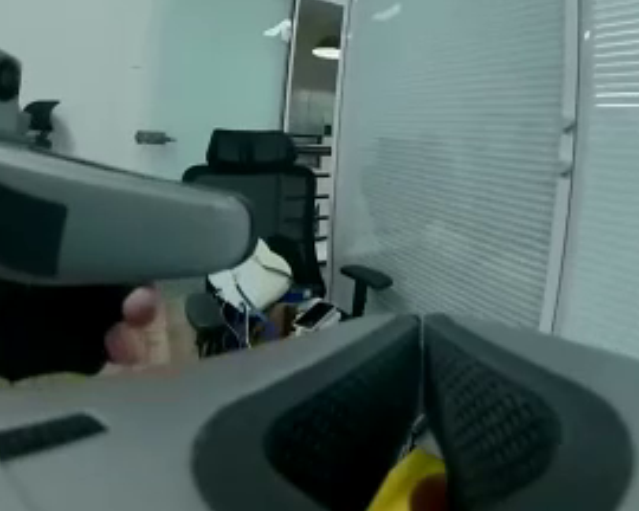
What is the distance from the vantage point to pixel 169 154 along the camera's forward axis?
212.1cm

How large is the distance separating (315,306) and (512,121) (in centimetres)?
82.6

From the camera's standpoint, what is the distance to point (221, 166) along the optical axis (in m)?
1.354

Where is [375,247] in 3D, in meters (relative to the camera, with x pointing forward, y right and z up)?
(1.344, 0.203, 0.027)

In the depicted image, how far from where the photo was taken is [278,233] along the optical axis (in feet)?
4.689

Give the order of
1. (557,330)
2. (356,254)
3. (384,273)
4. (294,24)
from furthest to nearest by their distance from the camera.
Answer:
(294,24)
(356,254)
(384,273)
(557,330)

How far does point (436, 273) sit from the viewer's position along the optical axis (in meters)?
1.055

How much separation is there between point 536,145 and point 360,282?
782 mm

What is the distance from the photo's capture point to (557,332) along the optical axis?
0.705m

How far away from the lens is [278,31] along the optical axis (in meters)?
2.077

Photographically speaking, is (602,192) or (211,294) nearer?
(602,192)

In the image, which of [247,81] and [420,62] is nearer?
[420,62]

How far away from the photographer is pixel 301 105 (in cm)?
226.0

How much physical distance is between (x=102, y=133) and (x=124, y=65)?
41.4cm

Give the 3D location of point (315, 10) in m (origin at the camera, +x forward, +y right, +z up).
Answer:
(2.035, -0.100, 1.599)

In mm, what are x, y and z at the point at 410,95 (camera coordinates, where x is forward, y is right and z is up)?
(1034, 280, 504)

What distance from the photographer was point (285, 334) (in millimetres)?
1111

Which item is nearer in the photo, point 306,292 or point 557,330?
point 557,330

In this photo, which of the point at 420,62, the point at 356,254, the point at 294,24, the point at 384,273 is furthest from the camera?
the point at 294,24

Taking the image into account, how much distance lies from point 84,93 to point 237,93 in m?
0.923

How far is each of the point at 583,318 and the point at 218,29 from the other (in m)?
2.346

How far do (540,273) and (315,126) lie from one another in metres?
1.904

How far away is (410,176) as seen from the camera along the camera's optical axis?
1.097 m
